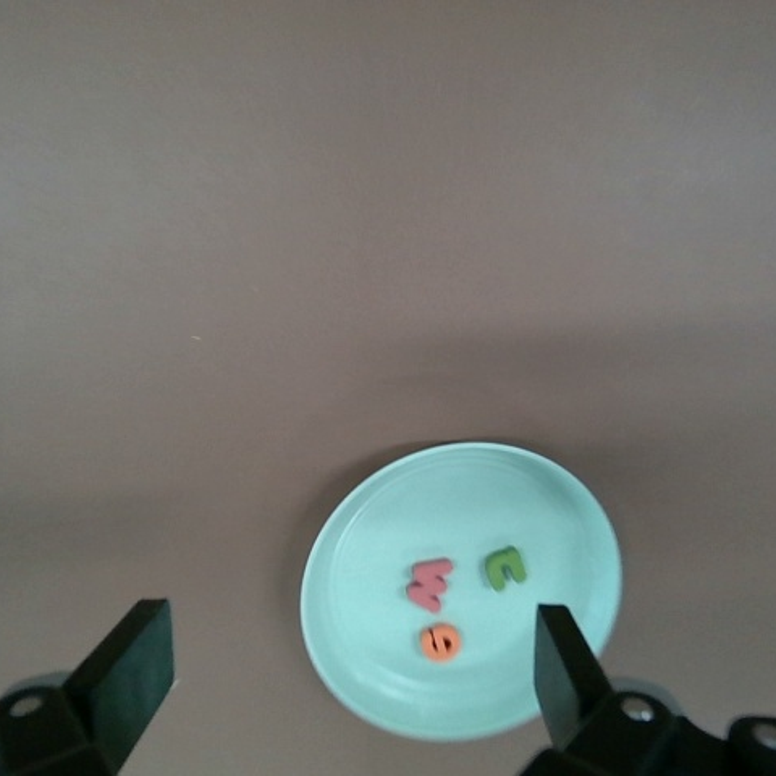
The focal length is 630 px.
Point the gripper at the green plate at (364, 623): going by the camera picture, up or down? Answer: Down.
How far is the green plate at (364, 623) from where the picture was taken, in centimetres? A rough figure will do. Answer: 39 centimetres.
